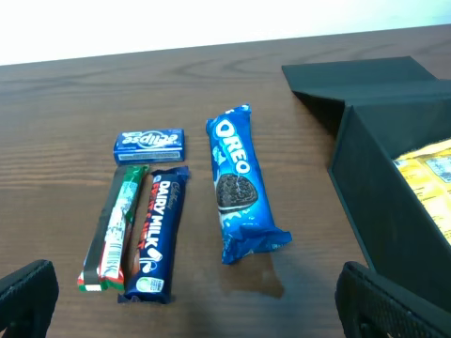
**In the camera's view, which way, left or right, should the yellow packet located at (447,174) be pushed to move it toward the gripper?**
left

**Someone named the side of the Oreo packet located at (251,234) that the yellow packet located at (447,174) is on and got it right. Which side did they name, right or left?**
right

